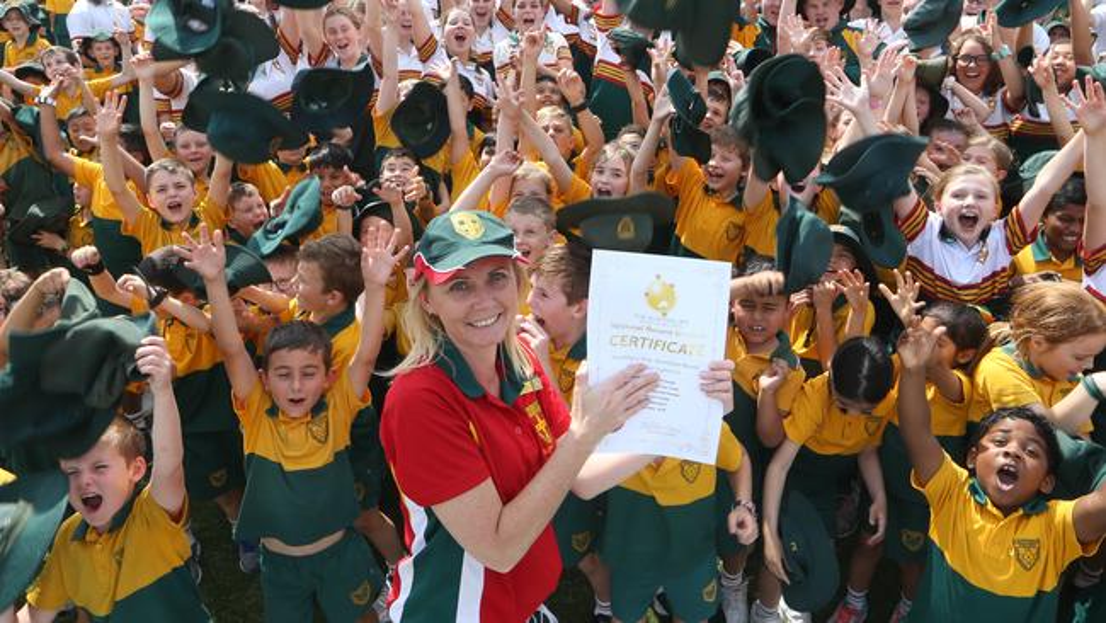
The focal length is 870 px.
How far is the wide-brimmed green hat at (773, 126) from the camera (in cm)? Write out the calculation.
Opposite edges: (790, 53), (790, 184)
True size ≈ 32.5 cm
Size in pixels = 184 − 53 = 131 px
Depth = focal length × true size ÷ size in pixels = 870 × 32.5 ÷ 131 = 215.8 cm
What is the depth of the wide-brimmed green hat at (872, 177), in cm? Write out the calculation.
Opposite edges: (817, 180), (927, 140)
True size ≈ 35.0 cm
Size in pixels = √((927 − 817)² + (180 − 140)²) = 117 px
Depth = focal length × true size ÷ size in pixels = 870 × 35.0 ÷ 117 = 260.3 cm
